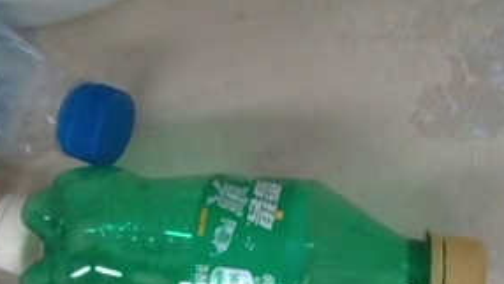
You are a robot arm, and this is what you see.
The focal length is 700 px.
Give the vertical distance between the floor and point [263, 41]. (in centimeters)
0.0
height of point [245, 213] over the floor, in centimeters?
5.8
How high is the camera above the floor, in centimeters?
28.4
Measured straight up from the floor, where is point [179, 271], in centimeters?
6.0
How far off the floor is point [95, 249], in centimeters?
5.6
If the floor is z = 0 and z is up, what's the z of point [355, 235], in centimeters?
4.8
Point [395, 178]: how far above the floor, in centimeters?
0.0
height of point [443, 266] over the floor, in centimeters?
4.4
